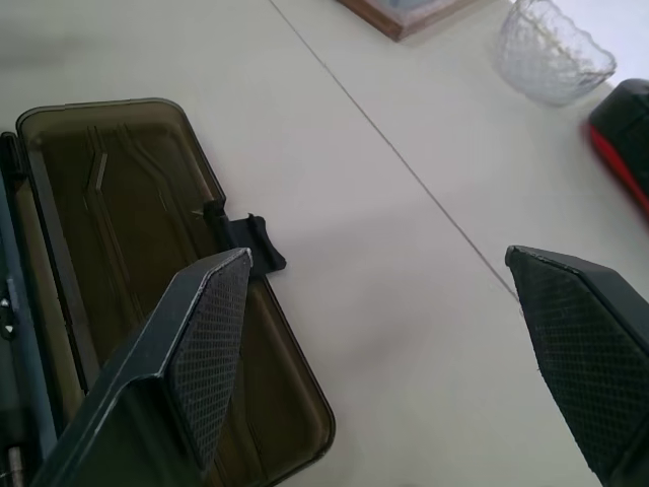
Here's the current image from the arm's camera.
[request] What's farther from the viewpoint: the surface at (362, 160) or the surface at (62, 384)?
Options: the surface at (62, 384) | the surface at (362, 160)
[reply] the surface at (362, 160)
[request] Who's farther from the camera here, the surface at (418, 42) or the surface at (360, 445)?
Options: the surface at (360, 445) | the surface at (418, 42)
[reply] the surface at (418, 42)
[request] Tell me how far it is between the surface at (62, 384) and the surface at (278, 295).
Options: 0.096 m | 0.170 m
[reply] 0.096 m
